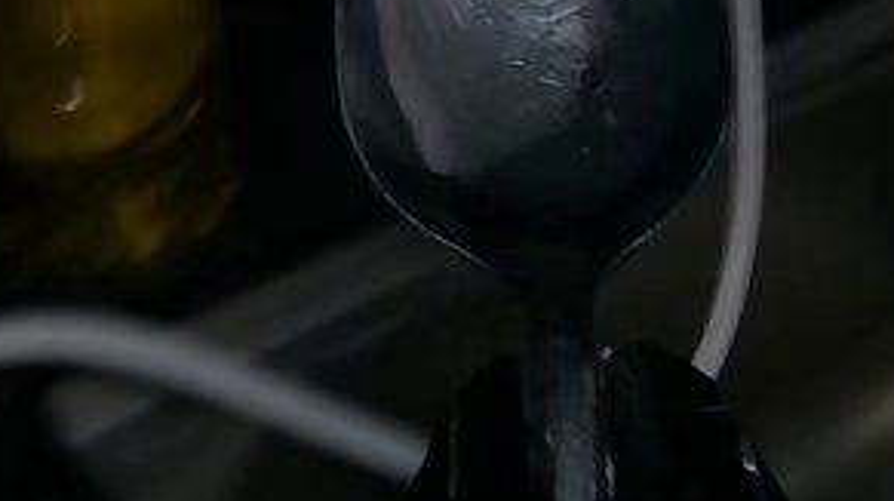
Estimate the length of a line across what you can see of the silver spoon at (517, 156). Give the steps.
Actual size ≈ 3.3 cm
Opposite edges: (364, 164), (714, 146)
Size in pixels = √((714 - 364)² + (164 - 146)²) = 350 px
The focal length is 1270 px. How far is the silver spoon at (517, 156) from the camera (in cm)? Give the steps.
Distance from the camera = focal length × actual size / size in pixels = 1270 × 3.3 / 350 = 12.0 cm
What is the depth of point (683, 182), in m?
0.114
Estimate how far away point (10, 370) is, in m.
0.343
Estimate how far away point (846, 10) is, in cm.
55.3
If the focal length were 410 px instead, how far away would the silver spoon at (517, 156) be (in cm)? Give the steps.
Distance from the camera = focal length × actual size / size in pixels = 410 × 3.3 / 350 = 3.9 cm
